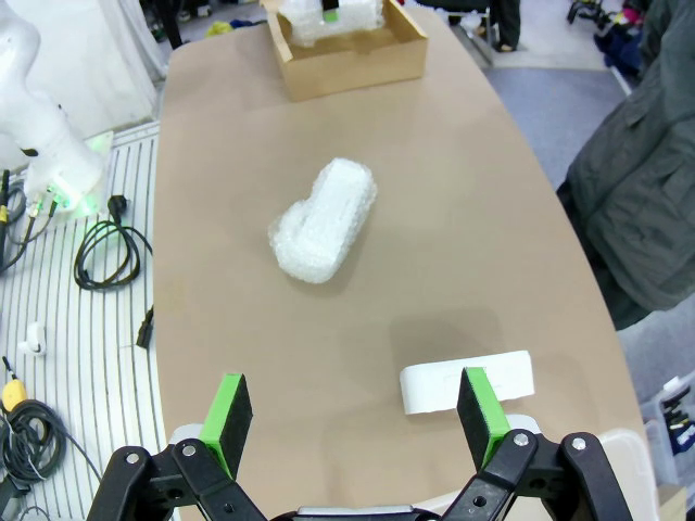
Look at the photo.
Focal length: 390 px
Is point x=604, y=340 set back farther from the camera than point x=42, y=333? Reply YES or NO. NO
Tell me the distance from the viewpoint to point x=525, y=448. Maybe 8.7 centimeters.
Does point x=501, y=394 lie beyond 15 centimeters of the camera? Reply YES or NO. YES
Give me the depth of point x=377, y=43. Point x=377, y=43 sits about 69.3 centimeters away.
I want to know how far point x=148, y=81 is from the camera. It's roughly 171.6 centimeters from the lens.
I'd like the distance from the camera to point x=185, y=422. Maybe 42.0 centimeters.
